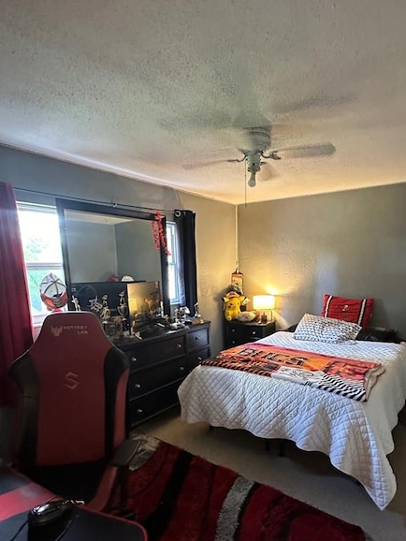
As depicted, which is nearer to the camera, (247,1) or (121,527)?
(121,527)

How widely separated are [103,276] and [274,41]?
2.33 meters

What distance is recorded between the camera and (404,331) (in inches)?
132

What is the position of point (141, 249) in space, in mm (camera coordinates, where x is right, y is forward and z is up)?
(-604, 3448, 172)

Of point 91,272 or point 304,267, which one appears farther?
point 304,267

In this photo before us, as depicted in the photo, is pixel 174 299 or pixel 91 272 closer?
pixel 91 272

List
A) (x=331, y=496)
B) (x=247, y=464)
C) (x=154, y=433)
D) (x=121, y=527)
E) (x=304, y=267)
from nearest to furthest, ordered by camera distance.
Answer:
(x=121, y=527), (x=331, y=496), (x=247, y=464), (x=154, y=433), (x=304, y=267)

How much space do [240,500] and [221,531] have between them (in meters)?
0.24

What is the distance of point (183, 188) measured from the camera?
3859mm

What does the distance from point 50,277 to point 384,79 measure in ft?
8.52

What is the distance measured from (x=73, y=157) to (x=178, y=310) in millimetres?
1724

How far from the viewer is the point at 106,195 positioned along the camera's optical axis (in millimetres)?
3185

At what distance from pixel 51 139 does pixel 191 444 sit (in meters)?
2.47

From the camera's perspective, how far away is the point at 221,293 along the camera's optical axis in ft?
14.4

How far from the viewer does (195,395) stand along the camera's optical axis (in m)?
2.52

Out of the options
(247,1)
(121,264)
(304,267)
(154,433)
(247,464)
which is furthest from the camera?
(304,267)

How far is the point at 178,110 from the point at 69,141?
3.17 feet

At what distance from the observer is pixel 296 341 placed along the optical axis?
3.30 metres

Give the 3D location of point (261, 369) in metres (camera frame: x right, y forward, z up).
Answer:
(0.47, 2.40, -0.80)

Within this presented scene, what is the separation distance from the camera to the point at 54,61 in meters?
1.55

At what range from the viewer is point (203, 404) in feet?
8.13

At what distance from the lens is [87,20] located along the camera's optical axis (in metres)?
1.29

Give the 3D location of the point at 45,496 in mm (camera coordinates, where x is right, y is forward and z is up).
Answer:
(-561, 1094, -815)
